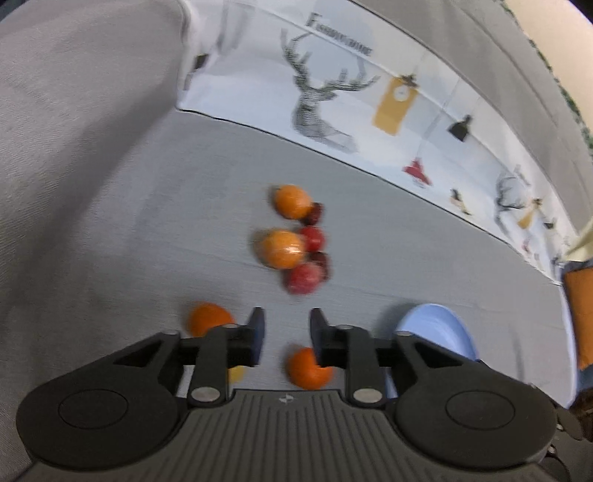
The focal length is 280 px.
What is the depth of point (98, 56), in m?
0.122
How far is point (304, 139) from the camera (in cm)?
40.0
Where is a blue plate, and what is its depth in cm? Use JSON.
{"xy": [431, 322], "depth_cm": 32.5}
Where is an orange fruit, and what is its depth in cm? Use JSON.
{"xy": [293, 203], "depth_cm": 29.8}
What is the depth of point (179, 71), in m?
0.261
